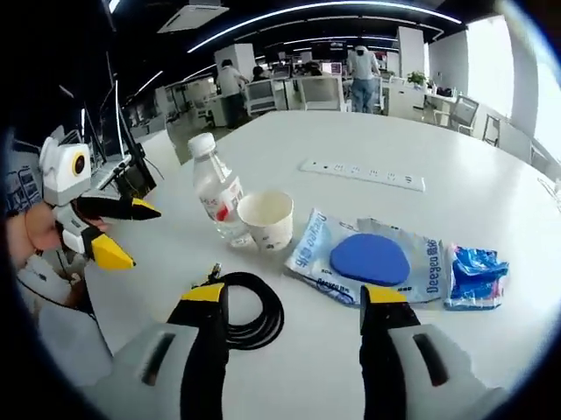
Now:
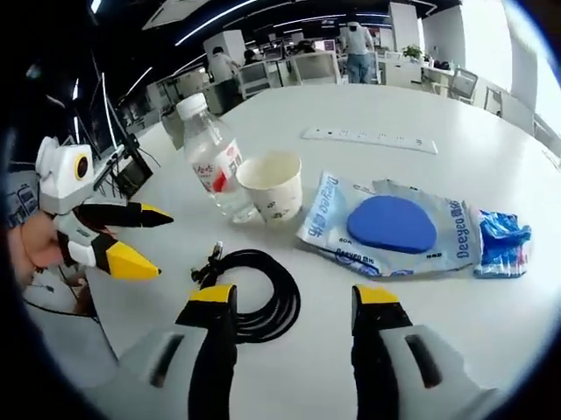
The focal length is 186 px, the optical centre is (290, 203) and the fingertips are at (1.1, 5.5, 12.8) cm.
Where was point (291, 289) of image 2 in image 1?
[277, 308]
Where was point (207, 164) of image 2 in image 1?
[212, 197]
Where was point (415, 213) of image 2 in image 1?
[392, 251]
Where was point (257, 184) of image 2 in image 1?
[255, 220]
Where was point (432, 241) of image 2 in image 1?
[405, 276]
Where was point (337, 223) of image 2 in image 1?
[321, 256]
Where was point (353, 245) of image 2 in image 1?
[333, 276]
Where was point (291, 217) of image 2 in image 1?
[281, 248]
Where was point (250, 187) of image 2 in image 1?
[249, 223]
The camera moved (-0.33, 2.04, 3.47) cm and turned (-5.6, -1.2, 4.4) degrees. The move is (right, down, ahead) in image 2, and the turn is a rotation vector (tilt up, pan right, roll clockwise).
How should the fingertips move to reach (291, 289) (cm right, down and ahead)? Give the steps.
In image 1: (277, 308)
Lens distortion: too large to triangulate
Estimated depth ≈ 17.0 cm
Right of the camera ≈ 0.1 cm
Down from the camera ≈ 8.6 cm
From the fingertips = (right, down, depth) − fingertips = (0.1, 8.6, 17.0) − (1.1, 5.5, 12.8) = (-1.0, 3.1, 4.2) cm
Between the fingers? no
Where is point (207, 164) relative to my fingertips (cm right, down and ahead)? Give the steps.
In image 1: (212, 197)
Lens distortion: too large to triangulate
Estimated depth ≈ 17.8 cm
Right of the camera ≈ -8.7 cm
Down from the camera ≈ -4.1 cm
From the fingertips = (right, down, depth) − fingertips = (-8.7, -4.1, 17.8) − (1.1, 5.5, 12.8) = (-9.8, -9.6, 5.0) cm
Between the fingers? no
